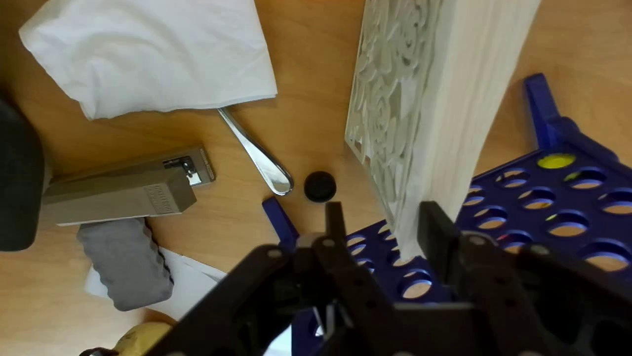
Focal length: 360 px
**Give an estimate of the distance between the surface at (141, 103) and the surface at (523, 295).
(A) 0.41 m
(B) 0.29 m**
(B) 0.29 m

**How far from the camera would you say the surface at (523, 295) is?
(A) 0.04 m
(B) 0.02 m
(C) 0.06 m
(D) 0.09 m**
(D) 0.09 m

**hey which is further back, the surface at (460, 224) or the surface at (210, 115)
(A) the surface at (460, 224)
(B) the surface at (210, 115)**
(B) the surface at (210, 115)

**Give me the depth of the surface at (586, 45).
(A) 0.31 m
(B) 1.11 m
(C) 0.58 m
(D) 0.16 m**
(A) 0.31 m

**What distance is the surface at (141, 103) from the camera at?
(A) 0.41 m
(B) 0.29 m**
(B) 0.29 m

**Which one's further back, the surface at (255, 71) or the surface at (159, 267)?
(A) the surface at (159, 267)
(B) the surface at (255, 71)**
(A) the surface at (159, 267)

